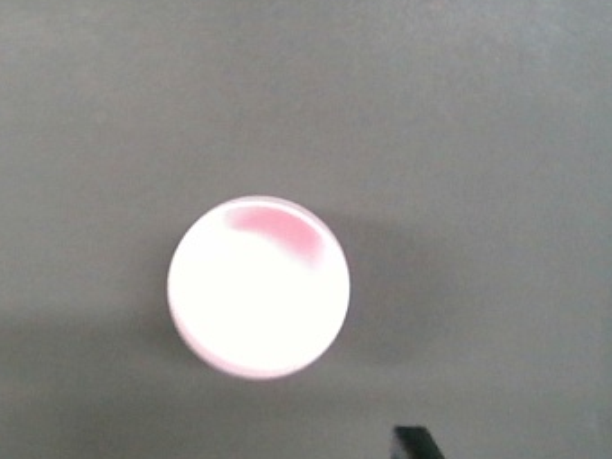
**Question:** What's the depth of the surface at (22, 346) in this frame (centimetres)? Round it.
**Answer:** Roughly 39 cm.

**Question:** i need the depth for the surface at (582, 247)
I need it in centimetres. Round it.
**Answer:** Somewhere near 38 cm.

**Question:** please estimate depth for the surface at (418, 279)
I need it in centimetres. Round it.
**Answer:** Approximately 38 cm.

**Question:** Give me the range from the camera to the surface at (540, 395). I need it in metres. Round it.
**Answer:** 0.39 m or so.

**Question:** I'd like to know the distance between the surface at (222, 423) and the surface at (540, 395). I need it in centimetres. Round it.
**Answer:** I'd say 17 cm.

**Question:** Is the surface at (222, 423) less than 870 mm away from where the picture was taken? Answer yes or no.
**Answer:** yes

